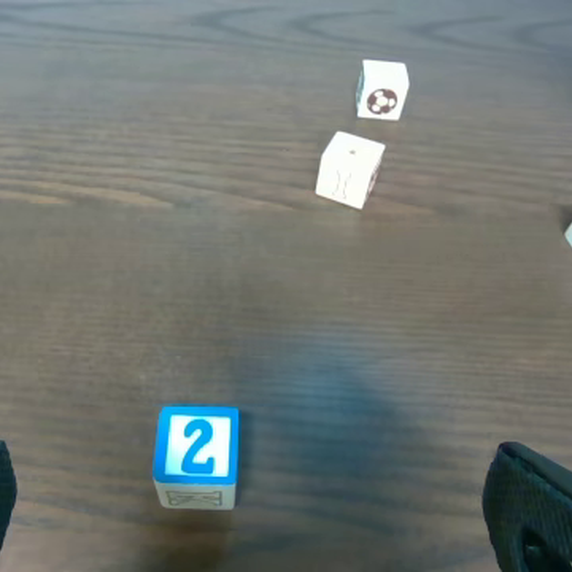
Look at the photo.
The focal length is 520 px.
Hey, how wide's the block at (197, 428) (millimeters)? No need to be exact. 29 millimeters.
